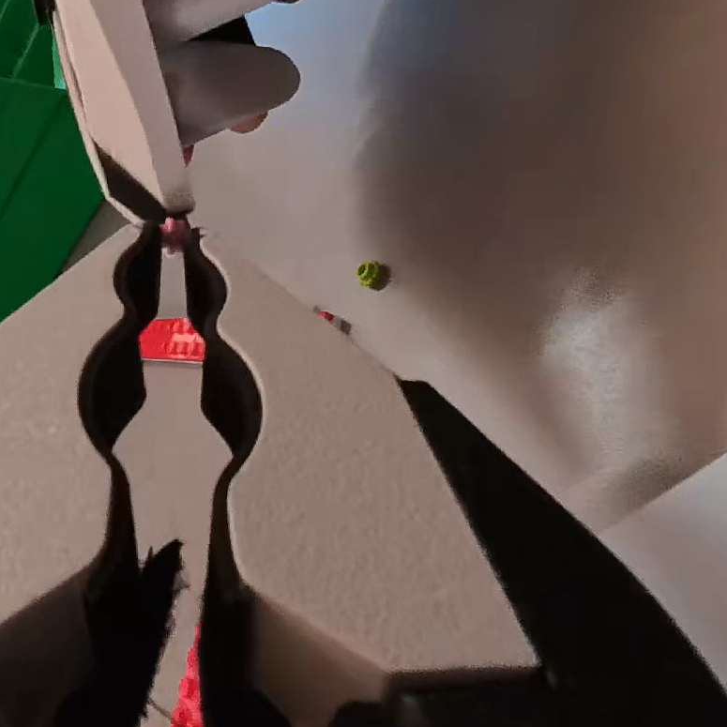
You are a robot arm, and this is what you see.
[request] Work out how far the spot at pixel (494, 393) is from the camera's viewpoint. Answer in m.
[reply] 0.177m
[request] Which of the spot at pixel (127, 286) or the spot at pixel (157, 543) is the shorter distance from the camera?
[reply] The spot at pixel (127, 286)
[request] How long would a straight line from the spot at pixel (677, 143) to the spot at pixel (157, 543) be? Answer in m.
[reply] 0.192m
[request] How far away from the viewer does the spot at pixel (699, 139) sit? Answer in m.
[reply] 0.161m
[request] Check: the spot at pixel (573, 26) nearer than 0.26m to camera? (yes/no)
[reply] Yes
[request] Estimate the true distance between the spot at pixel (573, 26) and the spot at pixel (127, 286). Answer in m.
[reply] 0.136m
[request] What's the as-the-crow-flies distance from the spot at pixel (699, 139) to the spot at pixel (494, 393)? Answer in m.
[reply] 0.062m
